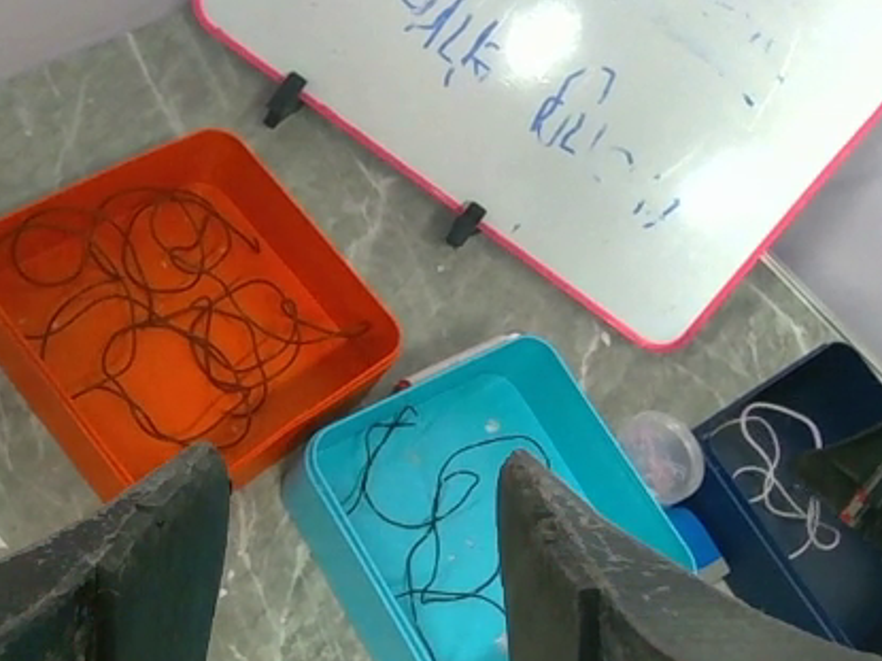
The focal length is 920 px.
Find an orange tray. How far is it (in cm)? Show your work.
Pixel: (177, 317)
Endpoints: (38, 414), (303, 211)
Size in pixels = √((303 - 38)² + (414 - 211)²) = 334 px
Actual size ≈ 19.5 cm
Depth = focal length · actual size / size in pixels = 920 · 19.5 / 334 = 53.7 cm
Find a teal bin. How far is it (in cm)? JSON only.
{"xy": [389, 487], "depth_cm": 55.4}
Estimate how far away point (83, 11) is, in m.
0.602
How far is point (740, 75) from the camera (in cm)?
58.6
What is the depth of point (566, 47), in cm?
59.8
